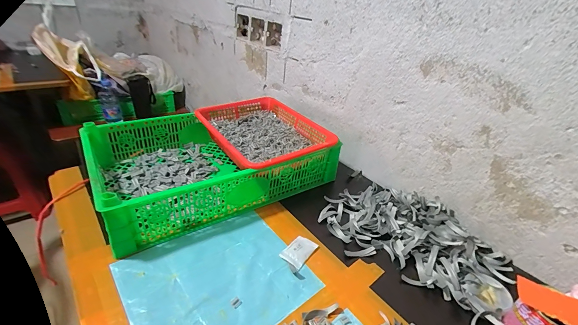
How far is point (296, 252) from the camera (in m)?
0.47
